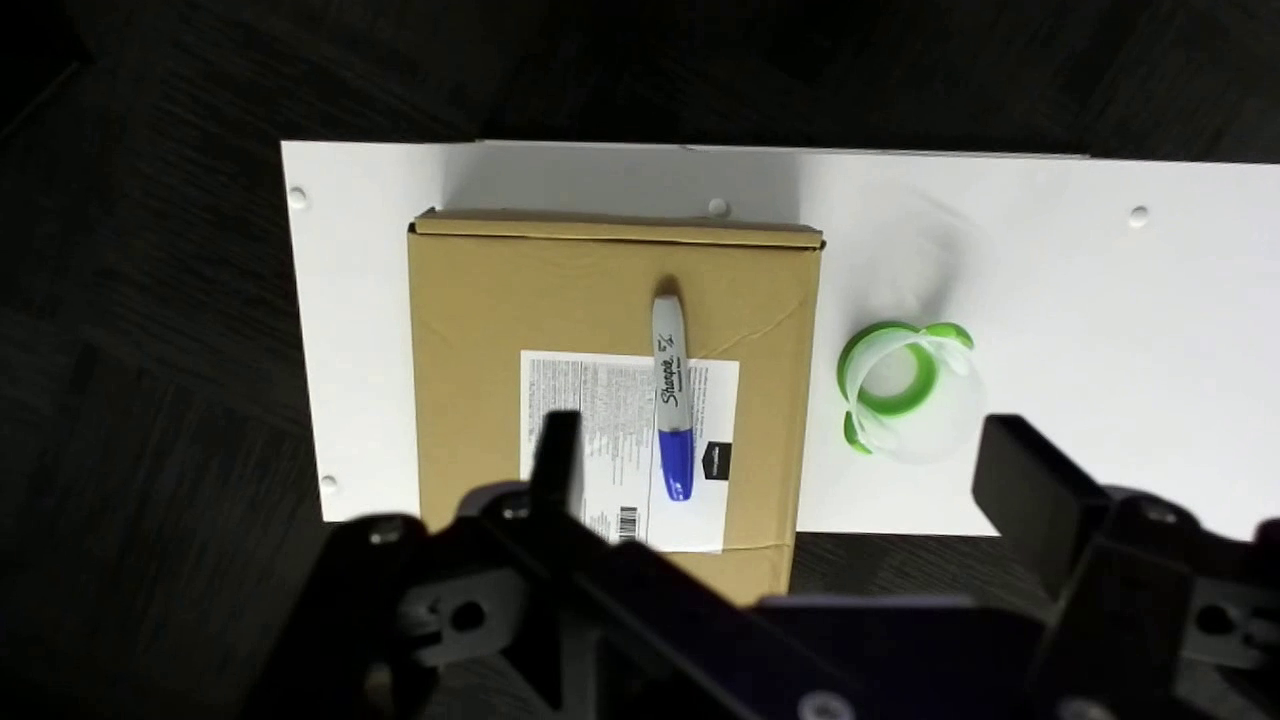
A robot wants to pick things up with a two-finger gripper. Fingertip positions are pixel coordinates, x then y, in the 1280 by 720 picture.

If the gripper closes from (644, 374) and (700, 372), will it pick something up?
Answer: Yes

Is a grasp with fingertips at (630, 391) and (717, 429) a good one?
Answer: Yes

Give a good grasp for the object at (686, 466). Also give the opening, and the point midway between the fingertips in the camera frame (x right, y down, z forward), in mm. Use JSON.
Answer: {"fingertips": [[638, 399], [707, 396]], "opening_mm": 44, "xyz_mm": [17, 23, 465]}

